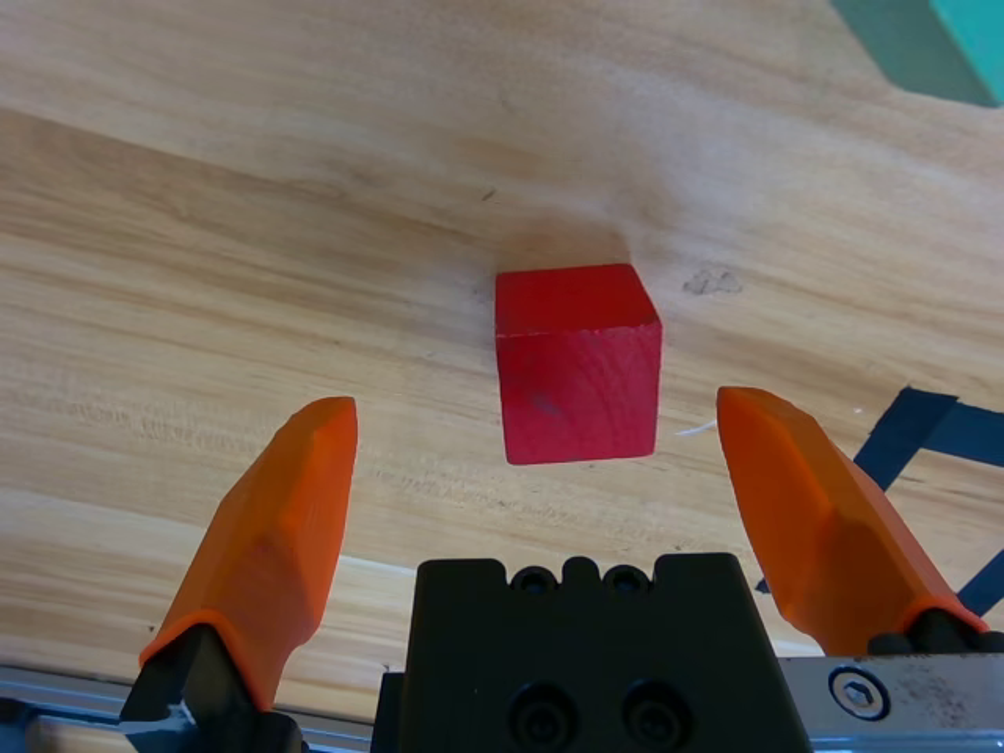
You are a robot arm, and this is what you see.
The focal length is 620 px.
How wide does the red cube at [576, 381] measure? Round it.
4 cm.
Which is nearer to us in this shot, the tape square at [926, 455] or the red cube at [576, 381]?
The red cube.
